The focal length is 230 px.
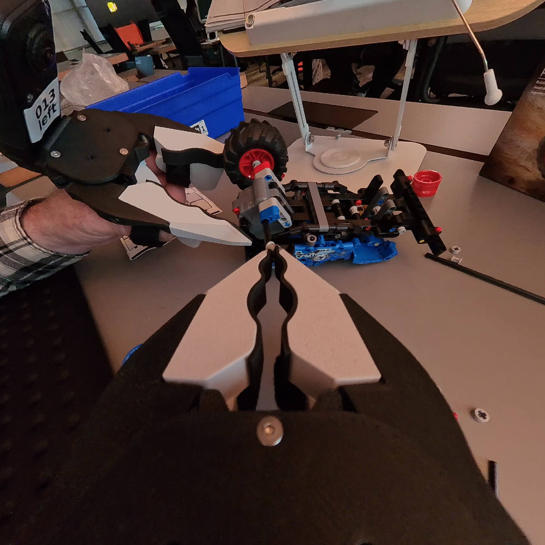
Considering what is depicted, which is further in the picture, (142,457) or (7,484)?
(7,484)

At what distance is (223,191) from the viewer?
383 millimetres

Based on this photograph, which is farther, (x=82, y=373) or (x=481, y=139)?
(x=481, y=139)

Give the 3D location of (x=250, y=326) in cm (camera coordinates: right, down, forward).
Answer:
(-0.8, 1.9, 8.0)

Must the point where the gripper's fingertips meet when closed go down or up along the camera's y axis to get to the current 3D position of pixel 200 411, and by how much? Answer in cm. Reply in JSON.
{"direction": "down", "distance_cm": 4.9}

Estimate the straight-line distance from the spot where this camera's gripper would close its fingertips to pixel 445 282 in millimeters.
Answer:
174

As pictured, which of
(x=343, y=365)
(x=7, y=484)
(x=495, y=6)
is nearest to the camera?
(x=343, y=365)

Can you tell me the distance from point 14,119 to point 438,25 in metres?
0.32

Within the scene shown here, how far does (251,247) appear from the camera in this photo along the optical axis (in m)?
0.21

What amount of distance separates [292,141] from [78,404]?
496 millimetres

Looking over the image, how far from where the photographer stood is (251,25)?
0.25 metres

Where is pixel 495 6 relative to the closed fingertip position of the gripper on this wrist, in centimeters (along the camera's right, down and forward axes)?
(17.2, -19.0, 2.4)

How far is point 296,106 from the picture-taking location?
342 millimetres

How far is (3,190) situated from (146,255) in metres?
3.73

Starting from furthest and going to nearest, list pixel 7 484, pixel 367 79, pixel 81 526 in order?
pixel 367 79, pixel 7 484, pixel 81 526

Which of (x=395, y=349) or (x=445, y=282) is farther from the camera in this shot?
(x=445, y=282)

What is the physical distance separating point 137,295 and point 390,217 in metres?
0.28

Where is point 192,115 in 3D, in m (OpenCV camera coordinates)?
(-0.164, -0.321, 0.467)

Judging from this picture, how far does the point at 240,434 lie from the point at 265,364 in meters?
0.15

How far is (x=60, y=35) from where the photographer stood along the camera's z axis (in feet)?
14.09

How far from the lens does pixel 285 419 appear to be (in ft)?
0.17

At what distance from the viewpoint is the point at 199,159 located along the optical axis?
21.4 cm

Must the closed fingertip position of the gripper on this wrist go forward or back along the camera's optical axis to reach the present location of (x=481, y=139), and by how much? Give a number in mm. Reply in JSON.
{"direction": "forward", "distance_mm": 196}

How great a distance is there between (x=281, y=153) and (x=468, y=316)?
205 mm

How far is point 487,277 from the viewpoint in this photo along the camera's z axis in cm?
20.5

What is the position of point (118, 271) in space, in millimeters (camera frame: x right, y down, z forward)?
(-203, -2, 300)

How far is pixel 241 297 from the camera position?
9.3 cm
